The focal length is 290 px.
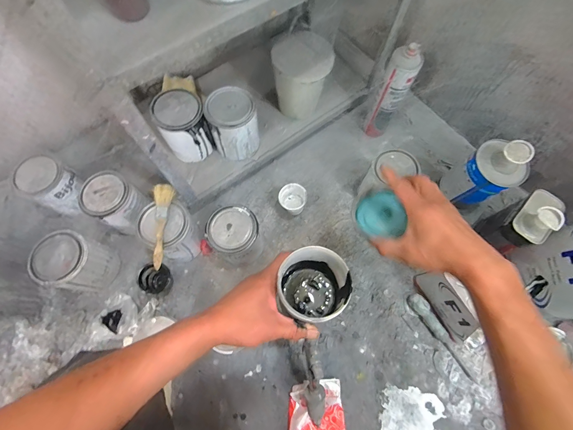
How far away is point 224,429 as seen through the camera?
57.7cm

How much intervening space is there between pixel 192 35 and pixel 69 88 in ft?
1.67

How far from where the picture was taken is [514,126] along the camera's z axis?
2.125 feet

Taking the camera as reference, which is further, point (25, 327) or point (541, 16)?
point (25, 327)

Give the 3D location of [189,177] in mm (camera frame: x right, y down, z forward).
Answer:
(-230, -88, 677)

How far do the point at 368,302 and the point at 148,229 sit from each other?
0.51m

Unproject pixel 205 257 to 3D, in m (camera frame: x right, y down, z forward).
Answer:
(-0.195, 0.102, 0.693)

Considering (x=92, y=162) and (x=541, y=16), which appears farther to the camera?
(x=92, y=162)

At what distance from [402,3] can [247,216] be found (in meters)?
0.54

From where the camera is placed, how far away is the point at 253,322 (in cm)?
34.3

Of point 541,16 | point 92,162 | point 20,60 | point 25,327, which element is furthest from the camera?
point 92,162

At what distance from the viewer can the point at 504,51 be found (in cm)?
57.7

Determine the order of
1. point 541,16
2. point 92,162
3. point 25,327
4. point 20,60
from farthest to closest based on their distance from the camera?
point 92,162
point 25,327
point 20,60
point 541,16

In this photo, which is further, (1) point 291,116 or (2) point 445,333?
(1) point 291,116

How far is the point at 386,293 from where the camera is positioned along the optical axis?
2.194ft

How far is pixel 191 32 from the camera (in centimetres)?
35.5

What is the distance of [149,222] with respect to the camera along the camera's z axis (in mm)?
578

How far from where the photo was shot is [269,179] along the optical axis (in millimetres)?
765

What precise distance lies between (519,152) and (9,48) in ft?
3.16

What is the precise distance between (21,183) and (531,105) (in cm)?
110.4

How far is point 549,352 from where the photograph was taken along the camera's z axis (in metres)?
0.28

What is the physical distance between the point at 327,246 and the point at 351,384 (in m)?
0.30

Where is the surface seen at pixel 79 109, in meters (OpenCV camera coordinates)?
(-0.519, -0.265, 0.718)
